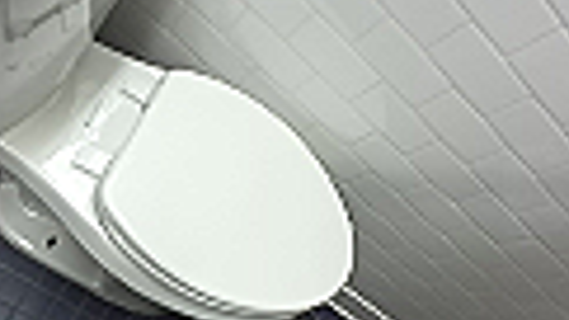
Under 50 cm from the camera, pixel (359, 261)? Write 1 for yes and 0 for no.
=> 0
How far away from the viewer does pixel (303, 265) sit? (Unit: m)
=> 0.686 m
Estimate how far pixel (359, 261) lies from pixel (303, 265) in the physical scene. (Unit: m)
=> 0.444 m
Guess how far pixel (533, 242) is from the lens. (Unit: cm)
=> 83.5 cm
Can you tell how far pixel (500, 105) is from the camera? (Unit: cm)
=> 65.2 cm
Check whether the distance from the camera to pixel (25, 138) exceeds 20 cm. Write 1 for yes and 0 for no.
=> 1
